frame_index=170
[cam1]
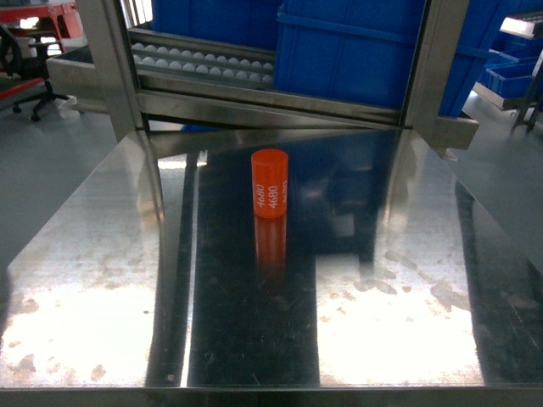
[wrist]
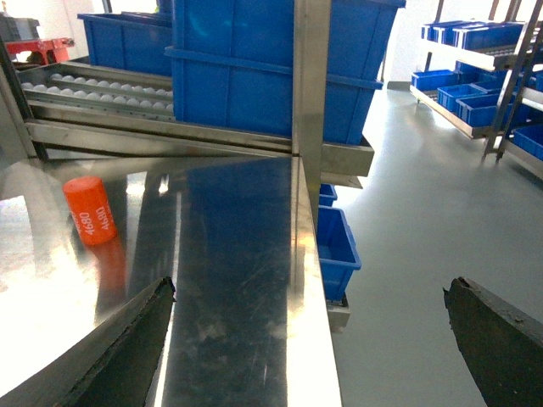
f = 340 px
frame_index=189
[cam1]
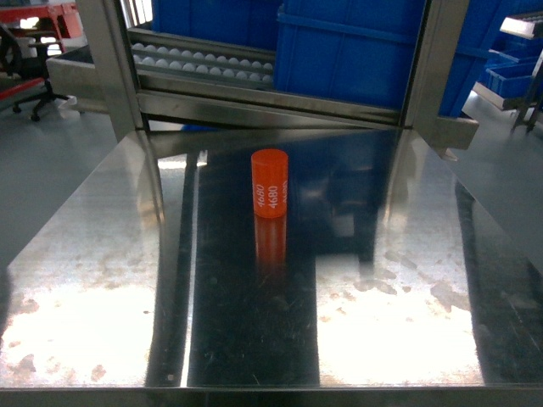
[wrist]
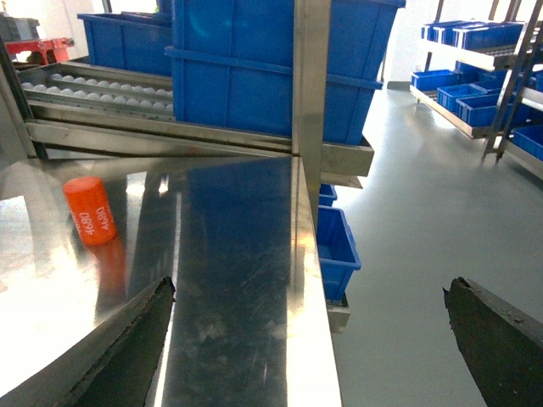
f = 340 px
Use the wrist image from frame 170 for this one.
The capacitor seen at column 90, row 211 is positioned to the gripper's left.
